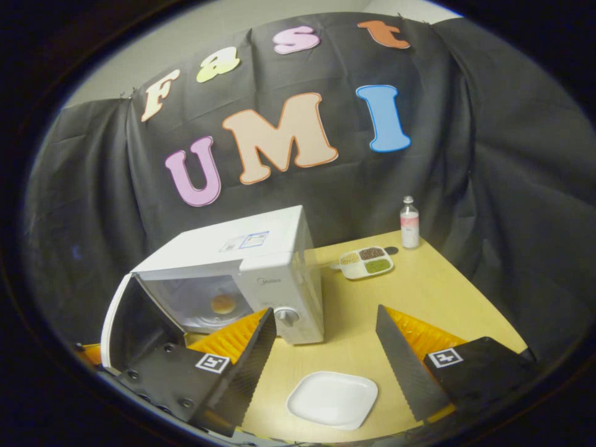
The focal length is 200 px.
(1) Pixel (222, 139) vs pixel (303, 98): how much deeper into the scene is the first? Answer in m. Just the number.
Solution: 0.094
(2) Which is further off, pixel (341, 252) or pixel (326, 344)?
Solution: pixel (341, 252)
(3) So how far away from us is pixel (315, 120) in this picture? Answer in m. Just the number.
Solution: 0.597
